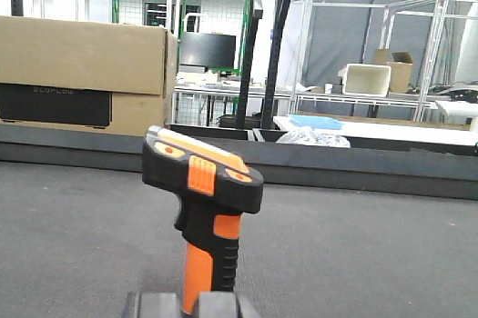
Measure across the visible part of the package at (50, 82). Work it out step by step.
Physical size: about 21.5 cm
Endpoints: (47, 127), (56, 20)
Apparent size = sqrt((56 - 47)^2 + (127 - 20)^2) = 107 px
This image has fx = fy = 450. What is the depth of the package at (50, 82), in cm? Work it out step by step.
Depth = focal length * physical size / apparent size = 450 * 21.5 / 107 = 90.4 cm
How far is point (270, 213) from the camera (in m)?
0.738
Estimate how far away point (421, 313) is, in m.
0.465
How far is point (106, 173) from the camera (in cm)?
91.5
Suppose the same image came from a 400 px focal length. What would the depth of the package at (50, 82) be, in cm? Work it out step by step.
Depth = focal length * physical size / apparent size = 400 * 21.5 / 107 = 80.4 cm
